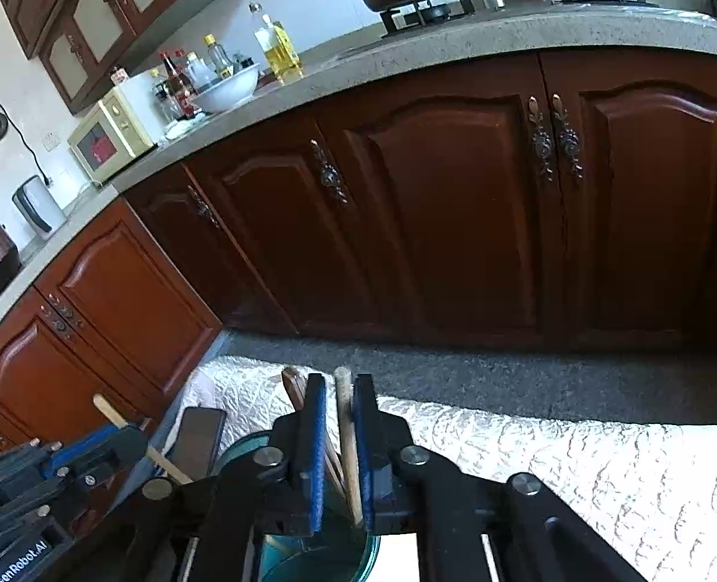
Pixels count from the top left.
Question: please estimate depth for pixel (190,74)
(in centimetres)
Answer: From the lens, pixel (190,74) is about 91.7 cm away.

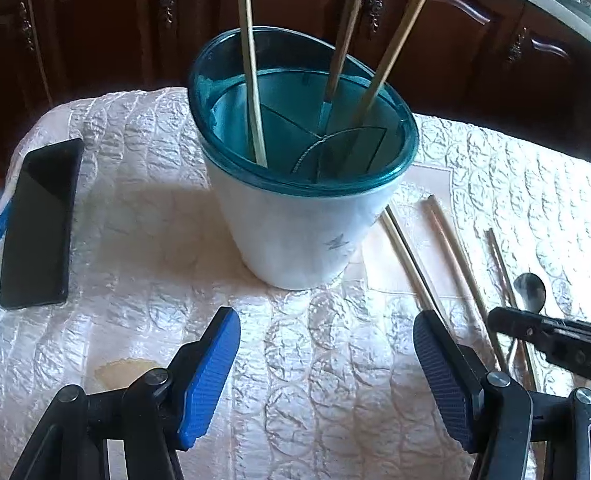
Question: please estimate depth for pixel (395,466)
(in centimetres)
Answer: From the lens, pixel (395,466) is about 15.6 cm away.

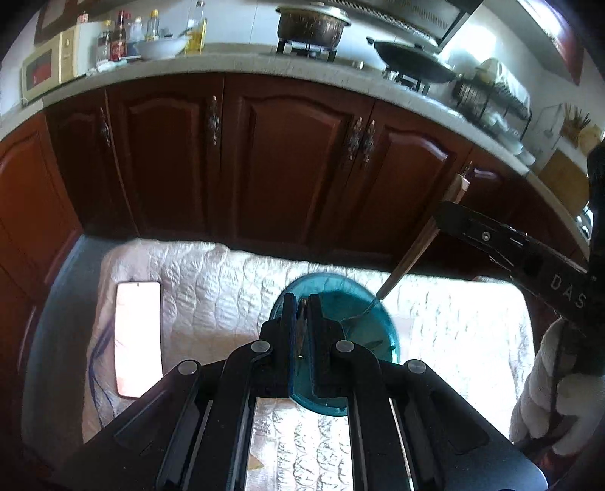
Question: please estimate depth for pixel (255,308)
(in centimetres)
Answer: From the lens, pixel (255,308) is about 28.8 cm away.

